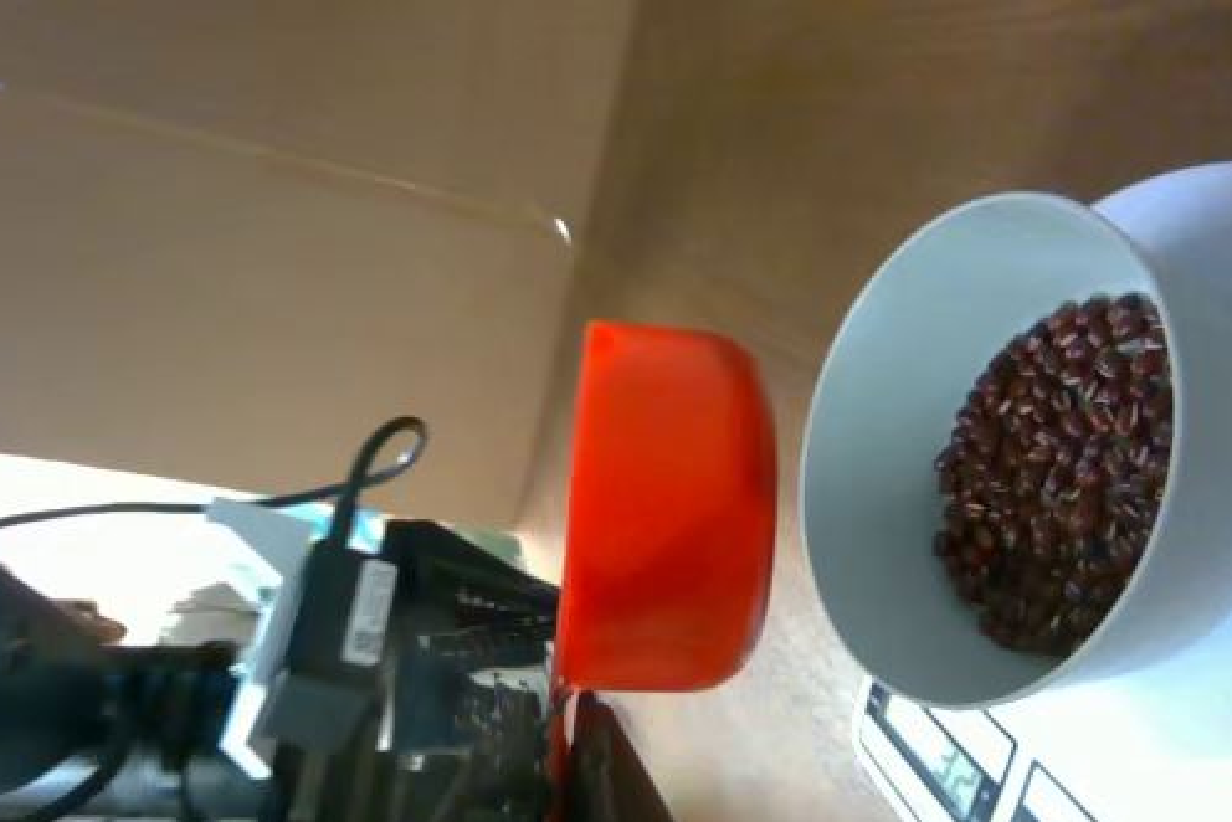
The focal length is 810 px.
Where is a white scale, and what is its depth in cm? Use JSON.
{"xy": [1173, 778], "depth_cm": 18.4}
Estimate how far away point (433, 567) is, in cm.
29.1
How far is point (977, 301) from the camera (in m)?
0.22
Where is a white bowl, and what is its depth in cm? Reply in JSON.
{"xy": [1017, 252], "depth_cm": 20.1}
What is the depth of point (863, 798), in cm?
32.5
